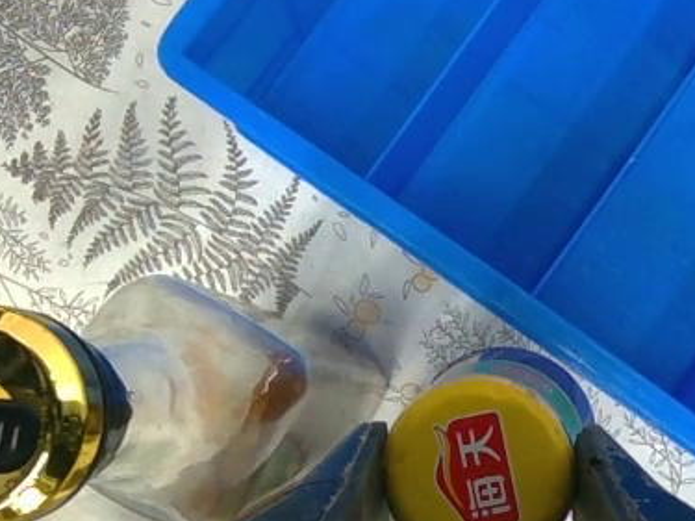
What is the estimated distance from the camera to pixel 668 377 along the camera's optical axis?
0.353 m

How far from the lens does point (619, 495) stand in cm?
9.7

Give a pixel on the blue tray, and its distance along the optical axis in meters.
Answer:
[657,127], 0.365 meters

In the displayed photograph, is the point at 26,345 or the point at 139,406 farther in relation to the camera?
the point at 139,406

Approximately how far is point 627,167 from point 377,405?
0.531 ft

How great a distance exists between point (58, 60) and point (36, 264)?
0.101m

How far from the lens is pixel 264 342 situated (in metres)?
0.204

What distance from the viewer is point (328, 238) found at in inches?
15.58

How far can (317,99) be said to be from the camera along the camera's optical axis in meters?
0.402

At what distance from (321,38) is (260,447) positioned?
0.841ft

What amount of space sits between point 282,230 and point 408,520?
0.279 m

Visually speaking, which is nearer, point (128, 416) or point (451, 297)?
point (128, 416)

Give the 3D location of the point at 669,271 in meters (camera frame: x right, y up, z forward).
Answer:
(0.152, -0.004, 0.360)

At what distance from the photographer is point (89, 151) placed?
0.423m

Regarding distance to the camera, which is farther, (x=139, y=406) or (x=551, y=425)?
(x=139, y=406)

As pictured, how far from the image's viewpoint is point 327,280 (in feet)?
1.288

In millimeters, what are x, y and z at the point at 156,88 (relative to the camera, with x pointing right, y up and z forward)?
(-90, 83, 422)

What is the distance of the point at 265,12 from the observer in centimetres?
36.0
